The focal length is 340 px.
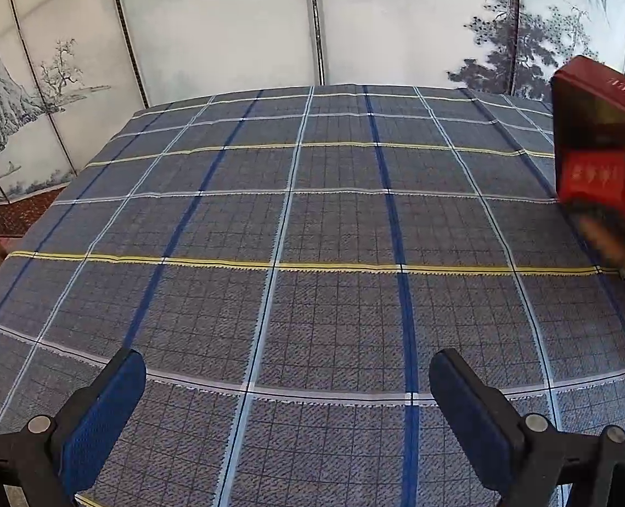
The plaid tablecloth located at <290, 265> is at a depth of two hundred seventy-eight millimetres.
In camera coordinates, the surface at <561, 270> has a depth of two hundred fifty-one millimetres.
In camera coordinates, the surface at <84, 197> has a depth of three hundred ninety-nine millimetres.
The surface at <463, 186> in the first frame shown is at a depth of three hundred forty-eight millimetres.
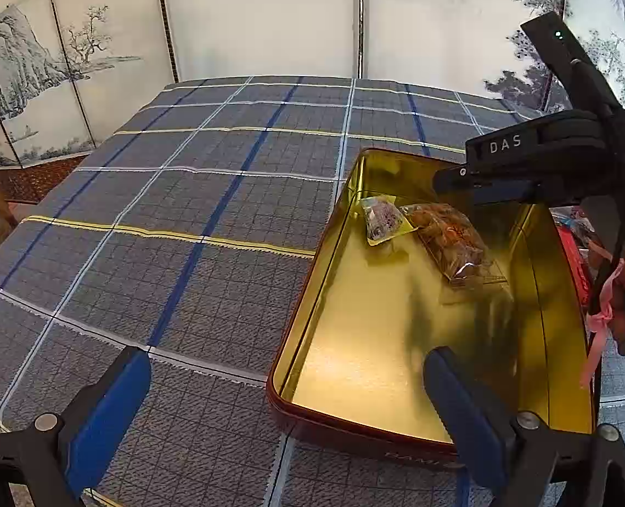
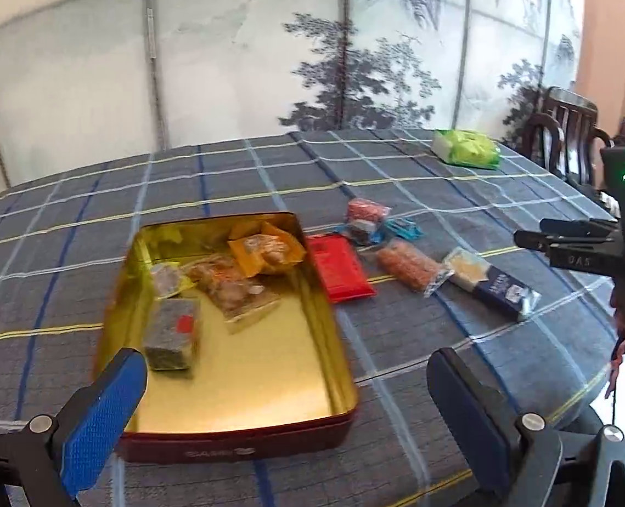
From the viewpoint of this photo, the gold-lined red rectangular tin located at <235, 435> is one hundred sixty-nine millimetres away.
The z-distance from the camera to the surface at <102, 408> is sixty-nine millimetres.
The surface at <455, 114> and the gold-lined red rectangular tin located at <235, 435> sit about one thousand two hundred forty-three millimetres from each other.
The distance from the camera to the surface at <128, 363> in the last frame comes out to eighty-eight millimetres.
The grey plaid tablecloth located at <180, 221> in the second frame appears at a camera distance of two hundred ninety-seven millimetres.
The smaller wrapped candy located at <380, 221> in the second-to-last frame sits two hundred sixty-five millimetres from the camera.
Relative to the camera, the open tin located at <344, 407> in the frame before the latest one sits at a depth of one hundred eighty-one millimetres.
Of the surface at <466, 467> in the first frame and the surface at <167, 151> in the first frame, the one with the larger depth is the surface at <167, 151> in the first frame.
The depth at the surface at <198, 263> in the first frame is two hundred eighty-six millimetres.
